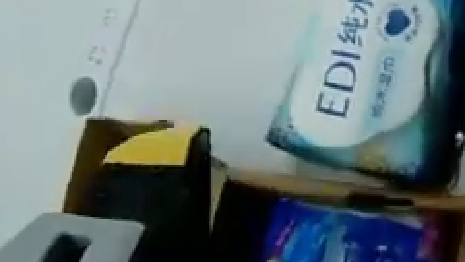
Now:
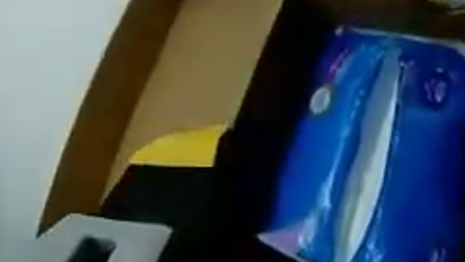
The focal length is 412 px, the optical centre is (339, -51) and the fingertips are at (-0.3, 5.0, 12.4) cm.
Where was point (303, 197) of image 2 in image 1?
out of view
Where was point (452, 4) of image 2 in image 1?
[395, 173]
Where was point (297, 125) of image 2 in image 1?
out of view
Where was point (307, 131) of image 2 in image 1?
out of view
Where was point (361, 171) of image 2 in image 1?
out of view
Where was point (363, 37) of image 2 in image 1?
[306, 212]
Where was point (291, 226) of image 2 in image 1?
out of view
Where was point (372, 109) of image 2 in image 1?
out of view
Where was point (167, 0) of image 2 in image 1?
[115, 143]
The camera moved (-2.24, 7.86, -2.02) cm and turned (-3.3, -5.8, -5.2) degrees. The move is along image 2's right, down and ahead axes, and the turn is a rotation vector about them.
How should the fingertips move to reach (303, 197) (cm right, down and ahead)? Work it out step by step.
Match in image 1: out of view, so can't triangulate
Depth ≈ 17.0 cm
Right of the camera ≈ -1.7 cm
Down from the camera ≈ 11.9 cm
Offset = (right, down, depth) − fingertips = (-1.7, 11.9, 17.0) − (-0.3, 5.0, 12.4) = (-1.4, 6.9, 4.6) cm
Between the fingers? no
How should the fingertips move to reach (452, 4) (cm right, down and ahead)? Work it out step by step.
Match in image 1: (395, 173)
Lens distortion: too large to triangulate
Depth ≈ 18.0 cm
Right of the camera ≈ 5.1 cm
Down from the camera ≈ 2.5 cm
Offset = (right, down, depth) − fingertips = (5.1, 2.5, 18.0) − (-0.3, 5.0, 12.4) = (5.4, -2.5, 5.6) cm
Between the fingers? no
